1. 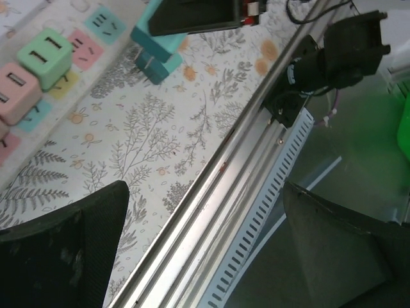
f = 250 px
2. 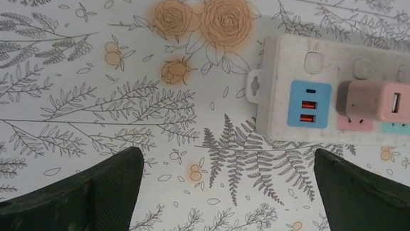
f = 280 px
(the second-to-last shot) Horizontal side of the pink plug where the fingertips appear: right
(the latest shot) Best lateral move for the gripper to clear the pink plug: left.
